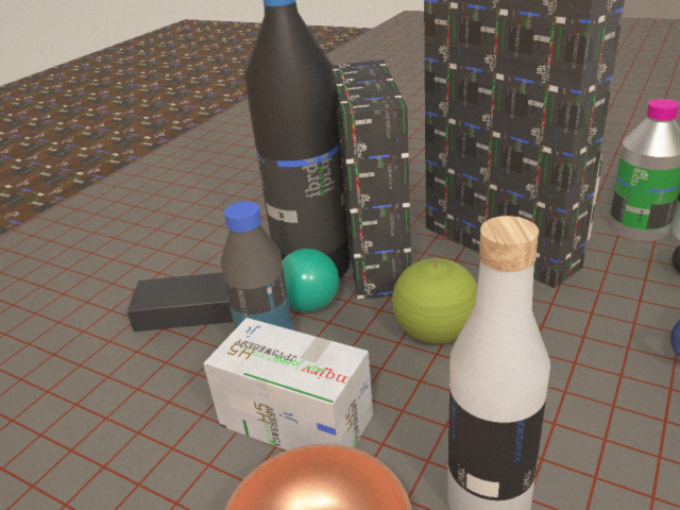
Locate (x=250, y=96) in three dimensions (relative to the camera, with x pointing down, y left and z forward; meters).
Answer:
(-0.154, 0.087, 0.605)

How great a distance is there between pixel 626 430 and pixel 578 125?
0.879ft

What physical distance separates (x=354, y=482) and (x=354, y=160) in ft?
0.940

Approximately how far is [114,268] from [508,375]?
0.560m

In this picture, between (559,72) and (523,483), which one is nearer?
(523,483)

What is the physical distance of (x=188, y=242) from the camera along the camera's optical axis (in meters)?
0.808

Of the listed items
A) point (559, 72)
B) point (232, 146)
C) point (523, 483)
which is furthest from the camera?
point (232, 146)

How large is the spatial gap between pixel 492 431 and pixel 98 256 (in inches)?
23.19

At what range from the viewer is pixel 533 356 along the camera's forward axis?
0.360m

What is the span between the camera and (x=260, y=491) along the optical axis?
447 millimetres

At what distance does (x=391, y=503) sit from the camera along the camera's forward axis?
0.433 metres

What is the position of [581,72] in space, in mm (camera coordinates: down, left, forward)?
(-158, -209, 540)

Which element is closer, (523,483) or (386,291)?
(523,483)

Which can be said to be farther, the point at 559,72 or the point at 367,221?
the point at 367,221

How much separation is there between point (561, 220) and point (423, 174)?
324mm

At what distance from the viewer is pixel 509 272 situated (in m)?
0.333

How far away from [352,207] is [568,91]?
0.223 meters

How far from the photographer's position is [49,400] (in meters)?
0.585

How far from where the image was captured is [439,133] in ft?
2.305

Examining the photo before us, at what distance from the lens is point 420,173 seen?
0.922 metres

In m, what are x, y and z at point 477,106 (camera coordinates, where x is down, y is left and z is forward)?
(-0.153, -0.142, 0.644)

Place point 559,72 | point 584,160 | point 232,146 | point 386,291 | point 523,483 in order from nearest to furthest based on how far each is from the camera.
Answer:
point 523,483
point 559,72
point 584,160
point 386,291
point 232,146

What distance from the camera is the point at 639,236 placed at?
726 millimetres
